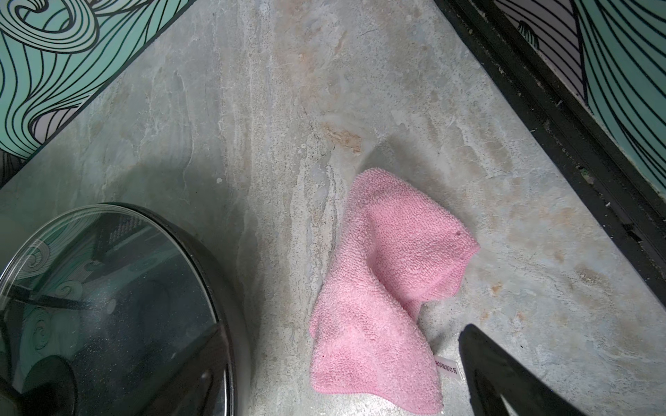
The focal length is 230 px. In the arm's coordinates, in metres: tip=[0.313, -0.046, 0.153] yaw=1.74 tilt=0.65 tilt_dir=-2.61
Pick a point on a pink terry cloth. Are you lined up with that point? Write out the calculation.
Pink terry cloth: at (406, 249)
Going straight down, the gripper lands at: (371, 291)
Error right in the image ≈ 0.028 m
Error up in the image ≈ 0.031 m
Image right, in the arm's axes = (cos(yaw), sin(yaw)) = (cos(1.74), sin(1.74)) = (-0.168, 0.986)
Image up, in the arm's axes = (-sin(yaw), cos(yaw)) = (-0.986, -0.168)
Move = error right × image right + error up × image up = 0.028 × (-0.168, 0.986) + 0.031 × (-0.986, -0.168) = (-0.035, 0.022) m
New position = tip + move = (0.313, -0.046) + (-0.035, 0.022) = (0.278, -0.024) m
Distance to move = √((-0.035)² + 0.022²) = 0.041 m
Lined up (within 0.02 m)? 0.041 ≥ 0.02, so no
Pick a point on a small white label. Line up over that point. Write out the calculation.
Small white label: at (447, 366)
Going straight down, the gripper lands at: (371, 291)
Error right in the image ≈ 0.060 m
Error up in the image ≈ -0.069 m
Image right, in the arm's axes = (cos(yaw), sin(yaw)) = (cos(1.74), sin(1.74)) = (-0.168, 0.986)
Image up, in the arm's axes = (-sin(yaw), cos(yaw)) = (-0.986, -0.168)
Move = error right × image right + error up × image up = 0.060 × (-0.168, 0.986) + (-0.069) × (-0.986, -0.168) = (0.058, 0.071) m
New position = tip + move = (0.313, -0.046) + (0.058, 0.071) = (0.371, 0.025) m
Distance to move = √(0.058² + 0.071²) = 0.092 m
Lined up before the move (within 0.02 m)? 0.092 ≥ 0.02, so no
